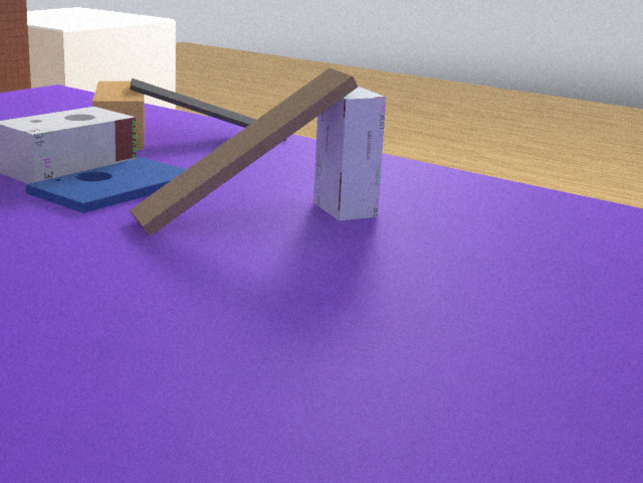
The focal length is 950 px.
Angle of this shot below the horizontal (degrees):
19
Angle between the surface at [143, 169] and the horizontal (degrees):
0
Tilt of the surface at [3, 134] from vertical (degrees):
0
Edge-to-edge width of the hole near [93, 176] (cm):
3.2
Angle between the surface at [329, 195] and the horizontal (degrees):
90
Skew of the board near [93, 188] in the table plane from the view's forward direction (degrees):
37
